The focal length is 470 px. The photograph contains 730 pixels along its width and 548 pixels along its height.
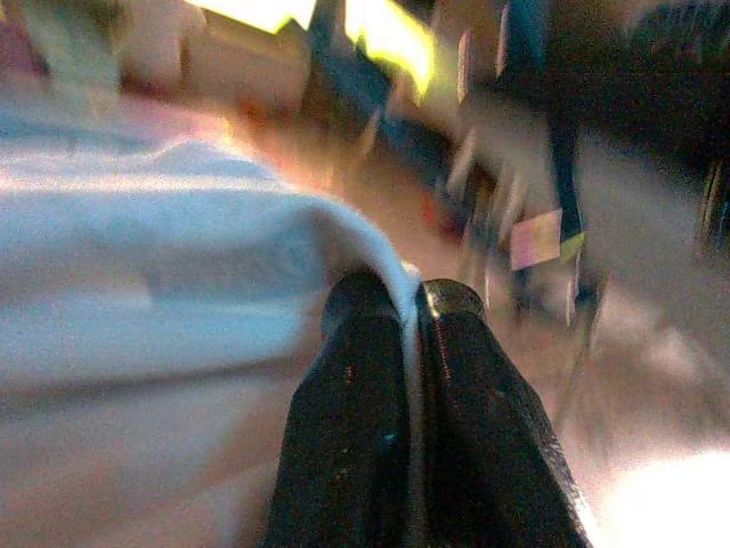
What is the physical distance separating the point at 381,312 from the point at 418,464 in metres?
0.02

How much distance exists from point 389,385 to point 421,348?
11mm

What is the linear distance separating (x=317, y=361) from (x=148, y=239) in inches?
1.84

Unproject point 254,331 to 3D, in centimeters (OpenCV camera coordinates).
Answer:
(-2.4, 1.2, 9.9)

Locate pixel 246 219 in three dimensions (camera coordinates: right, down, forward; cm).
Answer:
(-2.4, -1.1, 9.0)

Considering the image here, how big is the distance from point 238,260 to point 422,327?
43 millimetres

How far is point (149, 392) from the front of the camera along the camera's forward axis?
0.09 meters

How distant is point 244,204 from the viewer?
0.292 feet

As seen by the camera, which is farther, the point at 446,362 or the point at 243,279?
the point at 243,279

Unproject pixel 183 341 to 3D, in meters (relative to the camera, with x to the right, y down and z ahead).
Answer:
(-0.038, 0.013, 0.095)

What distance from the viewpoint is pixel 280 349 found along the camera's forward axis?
0.10 metres

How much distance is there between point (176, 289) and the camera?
97 millimetres

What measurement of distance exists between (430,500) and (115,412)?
6.2 centimetres

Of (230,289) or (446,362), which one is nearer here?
(446,362)

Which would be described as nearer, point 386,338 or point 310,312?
point 386,338

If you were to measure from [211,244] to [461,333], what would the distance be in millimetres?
53

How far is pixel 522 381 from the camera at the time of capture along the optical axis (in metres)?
0.07

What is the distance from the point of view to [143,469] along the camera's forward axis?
82mm

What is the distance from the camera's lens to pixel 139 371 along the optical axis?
0.09 meters

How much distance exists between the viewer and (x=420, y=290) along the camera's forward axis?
3.23 inches

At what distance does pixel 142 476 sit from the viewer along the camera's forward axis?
81 mm
